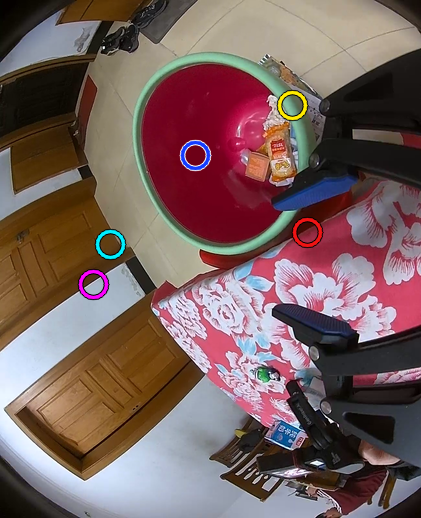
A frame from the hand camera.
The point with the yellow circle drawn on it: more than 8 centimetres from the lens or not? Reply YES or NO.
YES

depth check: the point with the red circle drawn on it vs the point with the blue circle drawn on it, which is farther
The point with the blue circle drawn on it is farther.

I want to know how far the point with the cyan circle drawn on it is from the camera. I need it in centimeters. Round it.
Roughly 177 centimetres.

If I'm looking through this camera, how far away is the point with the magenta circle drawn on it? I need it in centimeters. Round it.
The point with the magenta circle drawn on it sits about 138 centimetres away.

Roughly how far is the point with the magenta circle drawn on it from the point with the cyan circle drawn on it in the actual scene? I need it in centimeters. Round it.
I get 53 centimetres.

